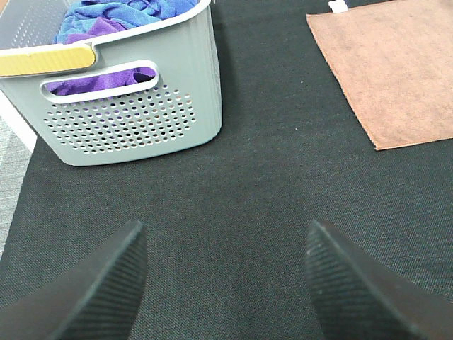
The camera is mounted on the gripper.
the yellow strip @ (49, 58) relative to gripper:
Left 16.0 centimetres, up 4.0 centimetres, forward 23.9 centimetres
